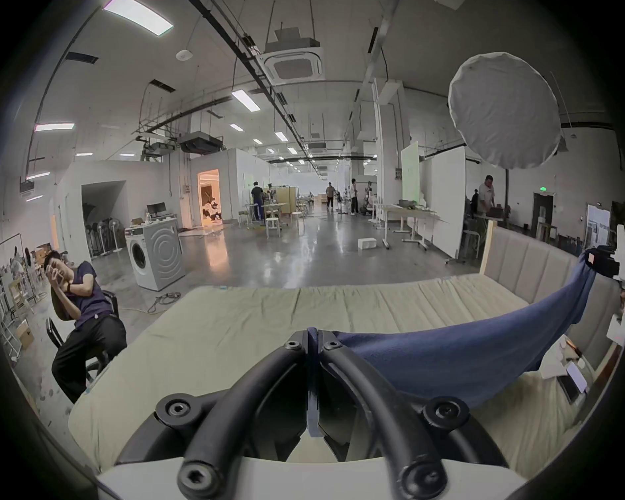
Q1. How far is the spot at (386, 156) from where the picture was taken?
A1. 513.5 cm

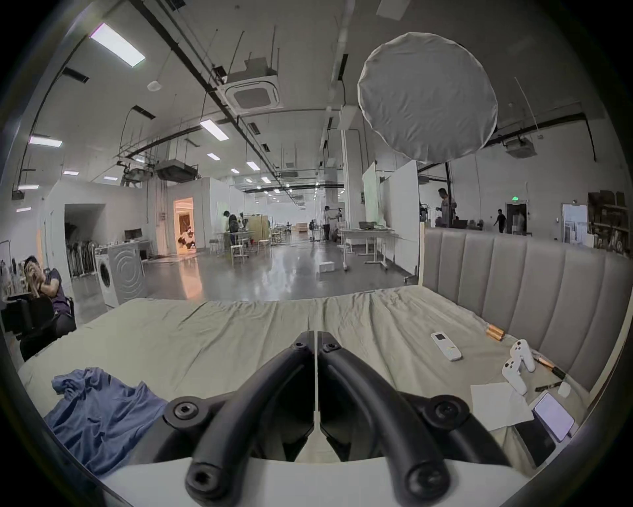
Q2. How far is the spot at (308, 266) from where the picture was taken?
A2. 386.9 cm

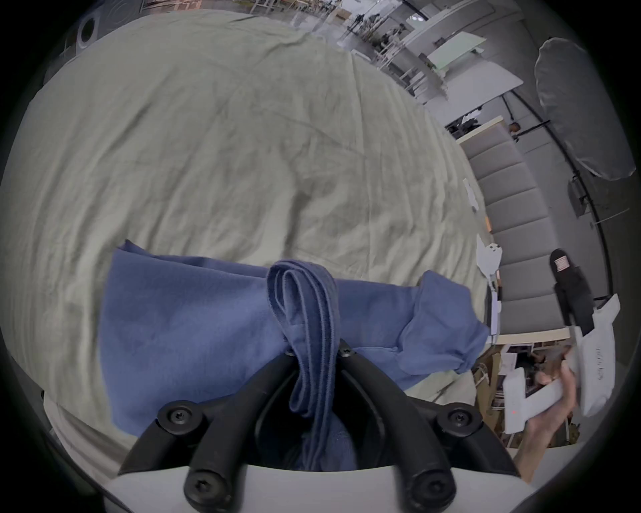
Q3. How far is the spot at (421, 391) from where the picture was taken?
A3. 21.2 cm

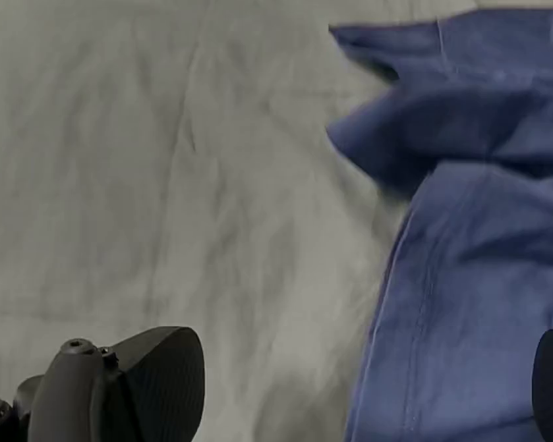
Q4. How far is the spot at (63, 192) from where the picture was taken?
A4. 18.1 cm

